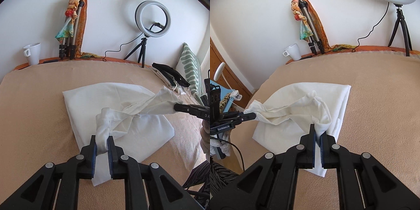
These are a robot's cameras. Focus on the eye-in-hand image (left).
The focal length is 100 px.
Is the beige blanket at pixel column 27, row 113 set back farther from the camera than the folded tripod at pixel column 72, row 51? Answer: No
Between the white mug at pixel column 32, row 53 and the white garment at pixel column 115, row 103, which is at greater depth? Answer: The white mug
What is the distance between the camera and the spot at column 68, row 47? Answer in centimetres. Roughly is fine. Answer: 38 cm
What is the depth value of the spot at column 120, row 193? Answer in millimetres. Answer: 113 mm
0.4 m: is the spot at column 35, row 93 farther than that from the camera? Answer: No
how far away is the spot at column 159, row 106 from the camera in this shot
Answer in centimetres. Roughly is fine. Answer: 21 cm
